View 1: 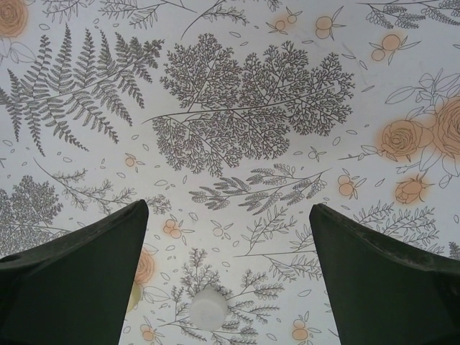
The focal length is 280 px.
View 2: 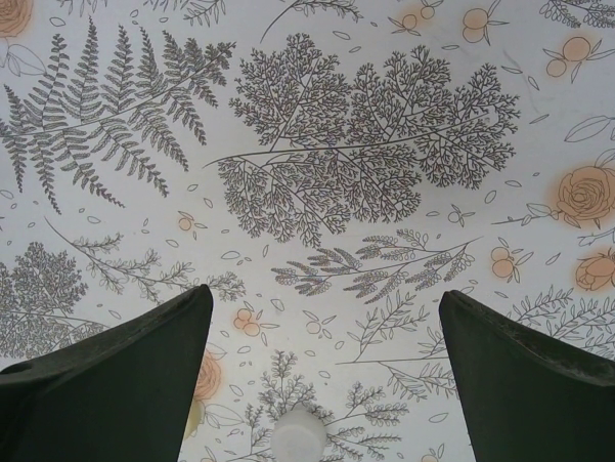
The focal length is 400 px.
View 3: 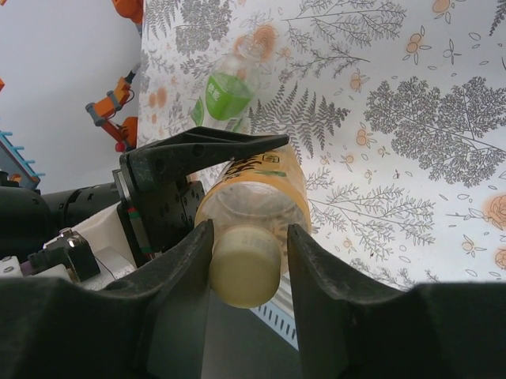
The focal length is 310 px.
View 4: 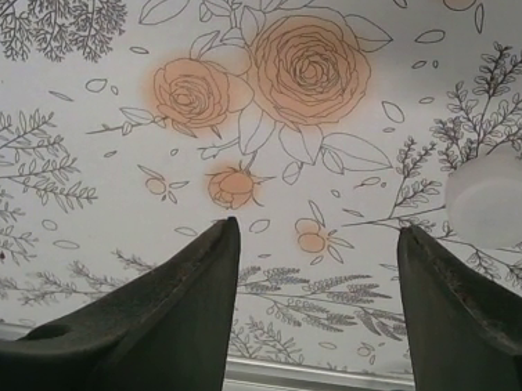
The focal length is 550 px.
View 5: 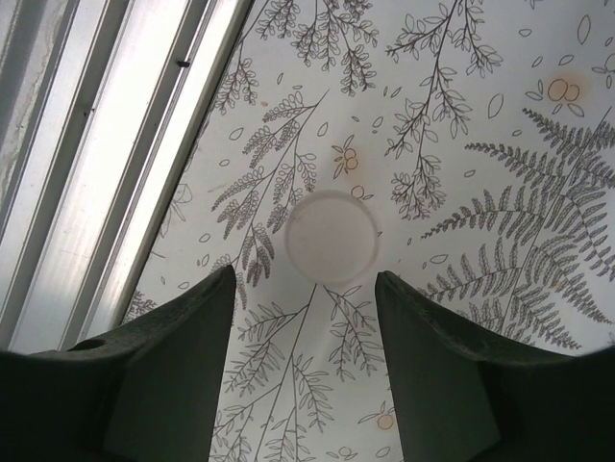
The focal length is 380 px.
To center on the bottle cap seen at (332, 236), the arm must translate right.
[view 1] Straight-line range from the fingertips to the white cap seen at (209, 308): 130 mm.
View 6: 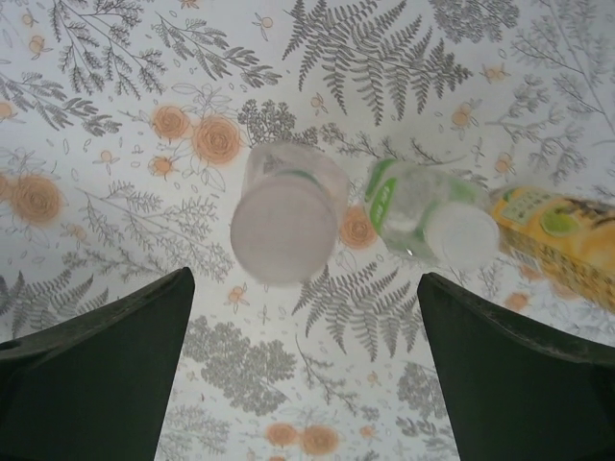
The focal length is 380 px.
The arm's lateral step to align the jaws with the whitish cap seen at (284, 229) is 7 mm to the left.
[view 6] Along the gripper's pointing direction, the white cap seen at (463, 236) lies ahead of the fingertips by 36 mm.
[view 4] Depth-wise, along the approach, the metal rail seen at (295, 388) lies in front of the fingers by 6 mm.
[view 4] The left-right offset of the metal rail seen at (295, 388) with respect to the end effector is 12 mm to the left.
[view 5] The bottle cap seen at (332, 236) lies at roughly 170 mm from the camera.
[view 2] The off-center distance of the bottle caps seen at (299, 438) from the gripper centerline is 16 mm to the left.
